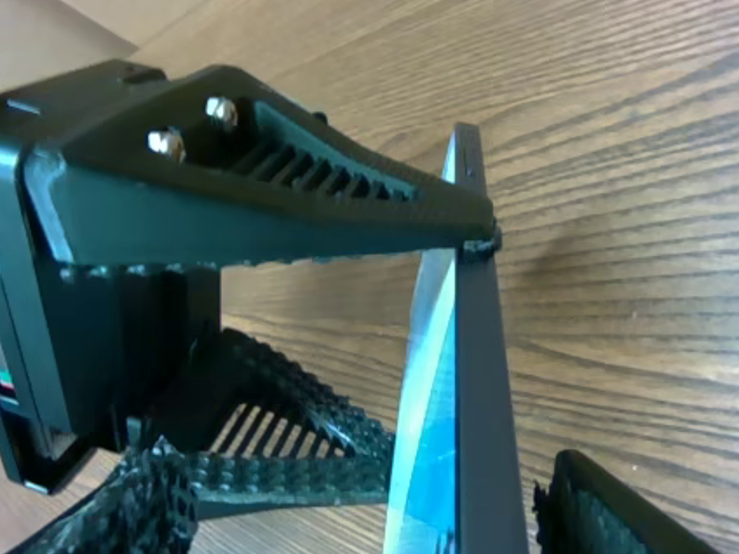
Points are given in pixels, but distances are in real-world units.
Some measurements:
A straight line from the point at 354,243 to the point at 610,30 would be 22.5 centimetres long.
The point at 736,520 has a depth from the camera of 17.8 centimetres.
Between the point at 129,330 and the point at 610,30, the nearer to the camera turns out to be the point at 129,330.
The picture puts the point at 288,135 at a depth of 12.6 centimetres.
The distance from the camera to the point at 257,209 comes out to 9.8 centimetres.
